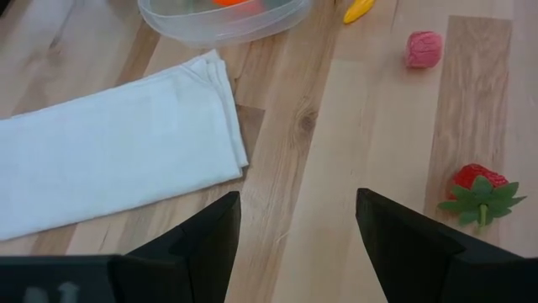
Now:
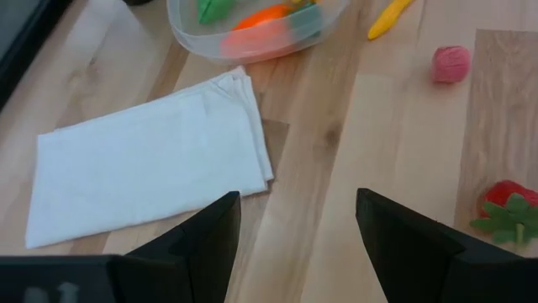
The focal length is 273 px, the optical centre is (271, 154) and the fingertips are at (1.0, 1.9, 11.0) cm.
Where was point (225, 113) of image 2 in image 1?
[198, 98]
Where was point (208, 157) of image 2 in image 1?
[181, 144]
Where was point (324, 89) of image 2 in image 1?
[299, 74]
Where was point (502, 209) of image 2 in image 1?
[468, 191]
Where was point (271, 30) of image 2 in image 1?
[245, 11]
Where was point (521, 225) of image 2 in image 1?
[485, 206]
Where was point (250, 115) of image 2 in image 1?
[224, 101]
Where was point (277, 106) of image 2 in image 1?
[252, 91]
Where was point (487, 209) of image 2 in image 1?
[454, 192]
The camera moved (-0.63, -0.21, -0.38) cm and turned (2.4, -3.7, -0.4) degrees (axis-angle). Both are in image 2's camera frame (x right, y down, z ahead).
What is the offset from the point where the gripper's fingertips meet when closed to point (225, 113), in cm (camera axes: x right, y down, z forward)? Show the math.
Match in image 1: (198, 98)
Lens distortion: small
Without the rotation = (198, 98) rotated by (-2.4, 3.7, 0.4) degrees = (217, 110)
Parallax in x = 217 − 225 = -8 px, too small to triangulate
Estimated depth ≈ 24.8 cm
Right of the camera = (x − centre x) × depth ÷ focal length = (225 − 271) × 24.8 ÷ 273 = -4.2 cm
Down from the camera = (y − centre y) × depth ÷ focal length = (113 − 154) × 24.8 ÷ 273 = -3.7 cm
Offset = (right, down, depth) − fingertips = (-4.2, -3.7, 24.8) − (1.0, 1.9, 11.0) = (-5.2, -5.6, 13.8) cm
Between the fingers? no
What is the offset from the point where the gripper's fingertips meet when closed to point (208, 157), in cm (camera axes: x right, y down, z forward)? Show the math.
Match in image 1: (181, 144)
Lens distortion: small
Without the rotation = (181, 144) rotated by (-2.4, 3.7, 0.4) degrees = (200, 155)
Parallax in x = 200 − 208 = -8 px, too small to triangulate
Estimated depth ≈ 24.2 cm
Right of the camera = (x − centre x) × depth ÷ focal length = (208 − 271) × 24.2 ÷ 273 = -5.6 cm
Down from the camera = (y − centre y) × depth ÷ focal length = (157 − 154) × 24.2 ÷ 273 = 0.3 cm
Offset = (right, down, depth) − fingertips = (-5.6, 0.3, 24.2) − (1.0, 1.9, 11.0) = (-6.6, -1.6, 13.2) cm
Between the fingers? no
